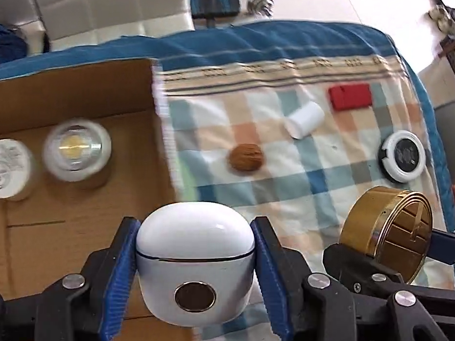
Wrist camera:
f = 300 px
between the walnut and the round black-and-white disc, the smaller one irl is the walnut.
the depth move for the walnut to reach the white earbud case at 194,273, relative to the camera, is closer
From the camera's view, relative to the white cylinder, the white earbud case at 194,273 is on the left.
